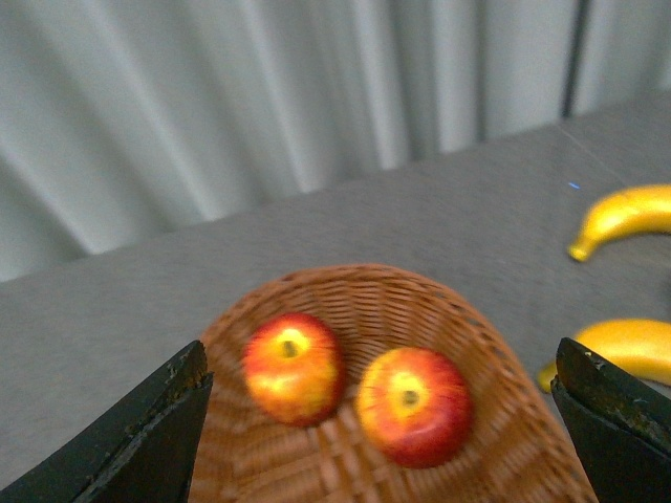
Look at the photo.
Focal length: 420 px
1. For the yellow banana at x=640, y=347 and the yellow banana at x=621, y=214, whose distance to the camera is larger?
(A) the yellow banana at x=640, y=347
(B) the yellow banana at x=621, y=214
B
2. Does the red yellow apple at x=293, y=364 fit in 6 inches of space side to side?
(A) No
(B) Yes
B
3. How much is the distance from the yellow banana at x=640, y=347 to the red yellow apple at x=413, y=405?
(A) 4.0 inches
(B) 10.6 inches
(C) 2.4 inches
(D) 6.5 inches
D
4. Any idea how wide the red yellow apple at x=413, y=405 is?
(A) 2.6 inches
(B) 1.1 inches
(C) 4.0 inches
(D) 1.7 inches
A
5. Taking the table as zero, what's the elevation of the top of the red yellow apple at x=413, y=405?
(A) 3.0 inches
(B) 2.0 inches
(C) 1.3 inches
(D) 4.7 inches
A
